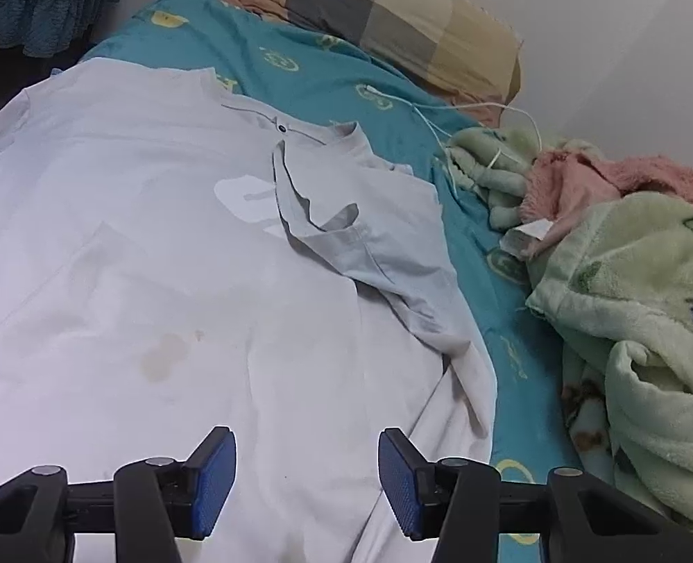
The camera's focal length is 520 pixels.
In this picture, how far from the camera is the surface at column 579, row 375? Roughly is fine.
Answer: Depth: 0.54 meters.
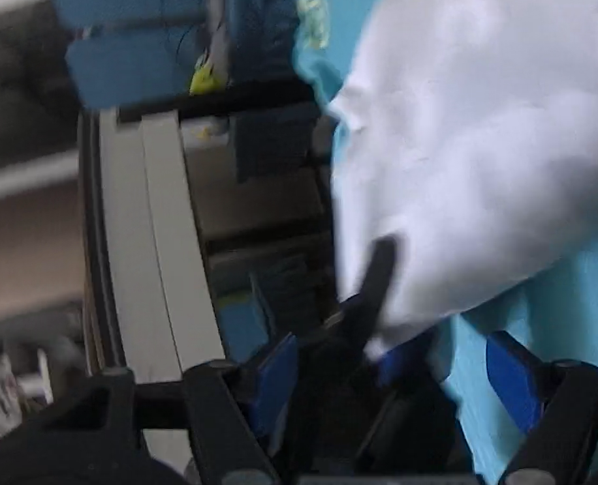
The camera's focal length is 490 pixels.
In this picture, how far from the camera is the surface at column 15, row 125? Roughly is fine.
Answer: Depth: 1.83 meters.
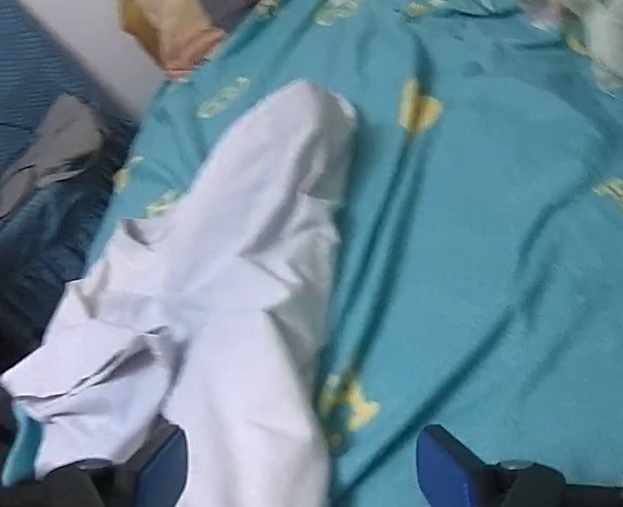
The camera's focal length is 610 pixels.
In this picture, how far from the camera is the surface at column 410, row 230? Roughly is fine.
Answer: Depth: 0.36 meters.
